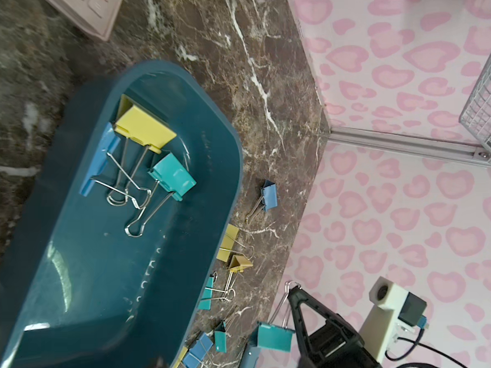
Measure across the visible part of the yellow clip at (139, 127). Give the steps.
True size ≈ 2.7 cm
Opposite edges: (131, 139), (150, 114)
Apparent size = √((150 − 131)² + (139 − 114)²) = 31 px
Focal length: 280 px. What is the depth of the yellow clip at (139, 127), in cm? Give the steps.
Depth = focal length × true size ÷ apparent size = 280 × 2.7 ÷ 31 = 24.4 cm
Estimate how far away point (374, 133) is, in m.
0.745
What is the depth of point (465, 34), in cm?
39.7
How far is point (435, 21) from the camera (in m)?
0.392
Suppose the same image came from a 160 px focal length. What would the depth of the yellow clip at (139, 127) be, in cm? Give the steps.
Depth = focal length × true size ÷ apparent size = 160 × 2.7 ÷ 31 = 13.9 cm
